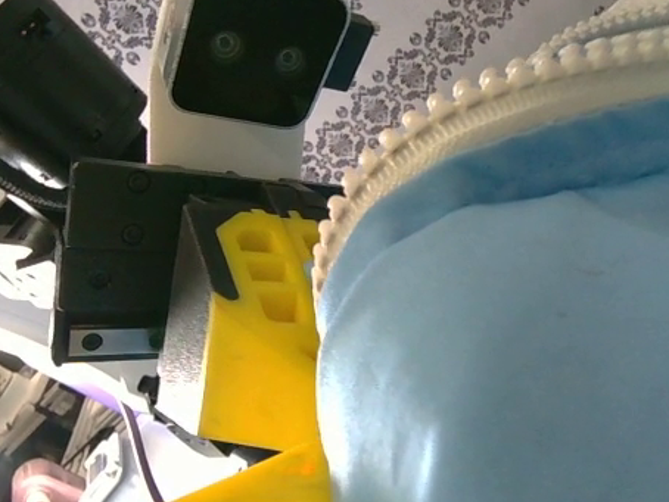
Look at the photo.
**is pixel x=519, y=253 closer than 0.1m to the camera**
Yep.

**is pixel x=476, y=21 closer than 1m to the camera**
Yep.

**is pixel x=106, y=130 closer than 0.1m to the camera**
Nope.

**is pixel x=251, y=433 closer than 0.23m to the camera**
Yep.

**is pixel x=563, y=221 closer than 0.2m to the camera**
Yep.

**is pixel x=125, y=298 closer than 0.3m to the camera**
Yep.

